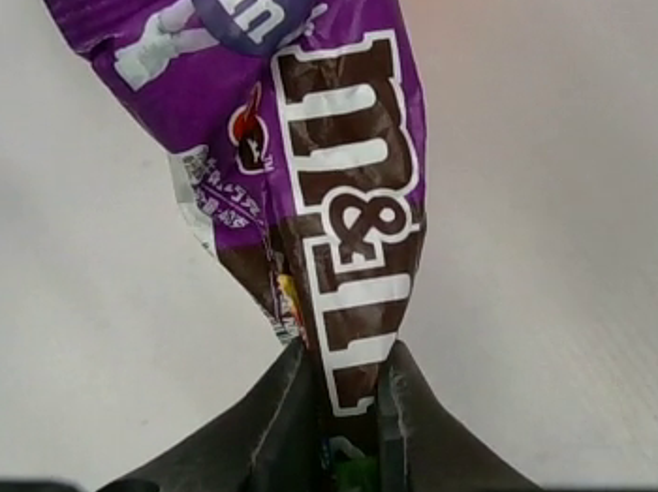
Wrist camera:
- is the surface at (427, 17) nearer to camera compared to the surface at (375, 265)
(yes/no)
- No
- What is the depth value of the surface at (200, 387)? Round it.
- Around 39 cm
- How far do you reckon the surface at (617, 314) is from the surface at (365, 126)? Round it.
- Around 25 cm
- Need depth of the surface at (17, 68) from the camera. Round it.
- Around 48 cm
